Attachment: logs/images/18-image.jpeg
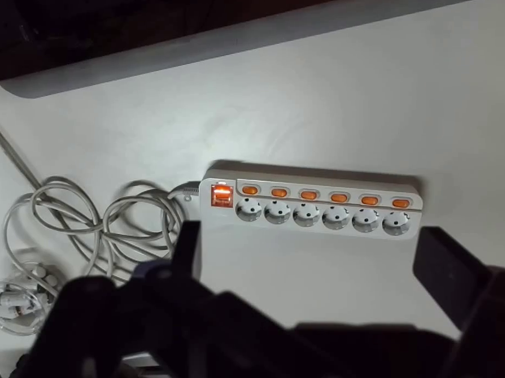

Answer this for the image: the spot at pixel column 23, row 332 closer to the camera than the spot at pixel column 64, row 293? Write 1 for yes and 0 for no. 0
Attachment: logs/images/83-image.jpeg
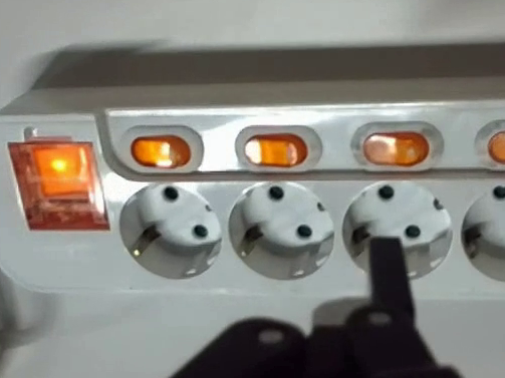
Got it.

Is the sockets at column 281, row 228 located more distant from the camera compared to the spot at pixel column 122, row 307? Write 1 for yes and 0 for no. 0
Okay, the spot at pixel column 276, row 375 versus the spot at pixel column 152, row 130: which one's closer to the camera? The spot at pixel column 276, row 375.
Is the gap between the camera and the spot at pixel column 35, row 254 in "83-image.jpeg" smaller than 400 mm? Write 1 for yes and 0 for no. 1
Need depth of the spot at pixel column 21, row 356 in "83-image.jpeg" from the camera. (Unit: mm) Approximately 372 mm.
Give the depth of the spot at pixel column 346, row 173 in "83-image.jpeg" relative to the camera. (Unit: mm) Approximately 256 mm.
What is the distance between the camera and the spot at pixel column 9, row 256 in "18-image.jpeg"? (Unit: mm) Approximately 695 mm.
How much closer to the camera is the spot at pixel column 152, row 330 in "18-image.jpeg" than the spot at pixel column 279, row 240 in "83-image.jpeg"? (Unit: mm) 172 mm.
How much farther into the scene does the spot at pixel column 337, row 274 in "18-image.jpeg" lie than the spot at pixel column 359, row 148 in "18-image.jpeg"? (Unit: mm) Approximately 95 mm.
